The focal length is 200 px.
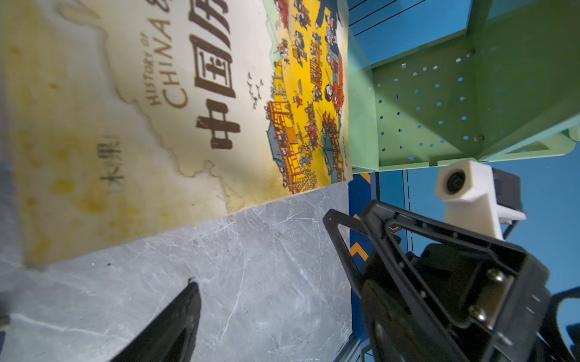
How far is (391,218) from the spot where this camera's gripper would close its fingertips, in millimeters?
75

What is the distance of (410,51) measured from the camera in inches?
13.94

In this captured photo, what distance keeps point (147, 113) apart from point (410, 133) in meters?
0.387

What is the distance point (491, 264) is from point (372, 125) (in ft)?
0.947

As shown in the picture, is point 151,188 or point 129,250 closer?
point 151,188

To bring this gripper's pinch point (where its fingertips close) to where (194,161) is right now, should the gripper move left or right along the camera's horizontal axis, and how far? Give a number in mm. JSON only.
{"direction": "left", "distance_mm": 36}

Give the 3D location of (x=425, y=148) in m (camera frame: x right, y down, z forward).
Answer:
(0.234, -0.045, 0.334)

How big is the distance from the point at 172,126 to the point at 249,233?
0.229 m

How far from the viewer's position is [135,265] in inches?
7.03

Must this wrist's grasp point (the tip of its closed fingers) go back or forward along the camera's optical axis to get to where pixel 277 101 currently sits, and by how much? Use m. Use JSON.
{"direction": "forward", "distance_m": 0.035}

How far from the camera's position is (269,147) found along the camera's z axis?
0.121 metres

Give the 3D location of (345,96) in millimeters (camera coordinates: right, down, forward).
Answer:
(67, -83, 223)

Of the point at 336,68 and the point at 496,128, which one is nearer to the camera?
the point at 336,68

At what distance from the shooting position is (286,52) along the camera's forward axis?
5.49 inches

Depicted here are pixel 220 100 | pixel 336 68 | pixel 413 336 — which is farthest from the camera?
pixel 336 68

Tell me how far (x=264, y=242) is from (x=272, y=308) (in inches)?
3.88

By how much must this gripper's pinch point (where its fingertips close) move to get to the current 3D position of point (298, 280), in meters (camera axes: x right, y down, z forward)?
(0.026, 0.126, 0.277)

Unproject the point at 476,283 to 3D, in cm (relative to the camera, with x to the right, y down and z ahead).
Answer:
(10.6, 5.4, 11.1)

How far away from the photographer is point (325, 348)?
0.439m

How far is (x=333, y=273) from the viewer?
1.625 feet

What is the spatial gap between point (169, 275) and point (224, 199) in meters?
0.162

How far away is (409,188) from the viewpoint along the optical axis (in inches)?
22.92

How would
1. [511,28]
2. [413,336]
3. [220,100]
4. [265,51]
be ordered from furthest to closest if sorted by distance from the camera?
1. [511,28]
2. [265,51]
3. [220,100]
4. [413,336]

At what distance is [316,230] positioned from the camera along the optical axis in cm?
44.0

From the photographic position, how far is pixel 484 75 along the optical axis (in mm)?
279

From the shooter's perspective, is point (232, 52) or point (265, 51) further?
point (265, 51)

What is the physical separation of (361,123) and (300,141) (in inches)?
8.06
